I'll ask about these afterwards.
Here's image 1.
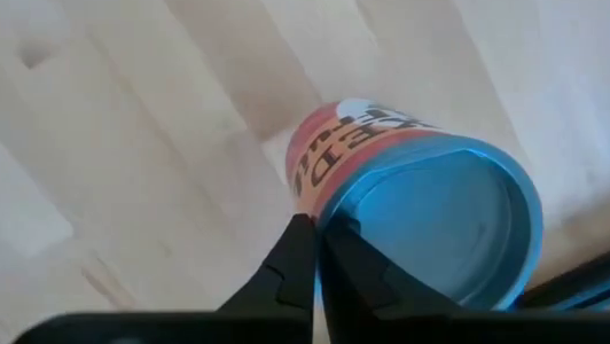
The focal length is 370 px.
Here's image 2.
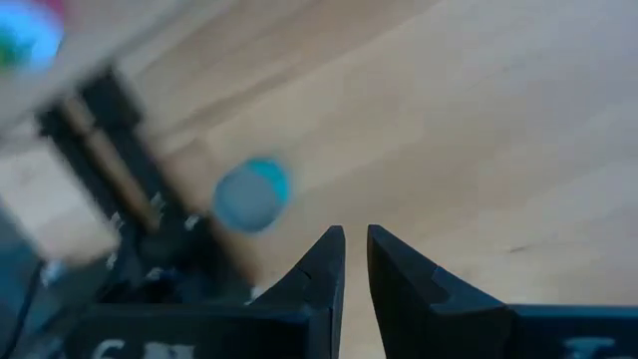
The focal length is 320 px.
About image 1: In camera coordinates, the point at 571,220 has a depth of 25 centimeters.
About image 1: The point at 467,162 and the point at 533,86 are 15 centimeters apart.
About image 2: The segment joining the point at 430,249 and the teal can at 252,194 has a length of 19 centimeters.
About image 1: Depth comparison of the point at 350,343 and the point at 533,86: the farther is the point at 533,86.
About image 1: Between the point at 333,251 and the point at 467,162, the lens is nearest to the point at 333,251.
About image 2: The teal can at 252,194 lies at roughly 30 centimeters from the camera.
